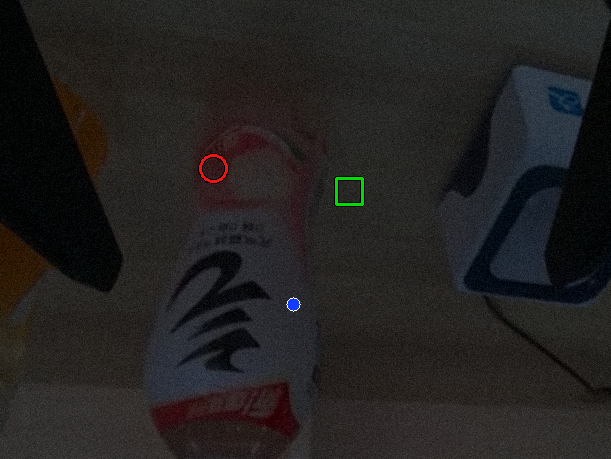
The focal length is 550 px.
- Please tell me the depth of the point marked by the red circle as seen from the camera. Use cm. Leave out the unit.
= 25.3
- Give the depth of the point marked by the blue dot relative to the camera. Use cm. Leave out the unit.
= 20.4
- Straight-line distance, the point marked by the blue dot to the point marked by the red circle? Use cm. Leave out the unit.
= 8.2
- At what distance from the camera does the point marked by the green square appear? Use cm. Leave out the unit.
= 34.9
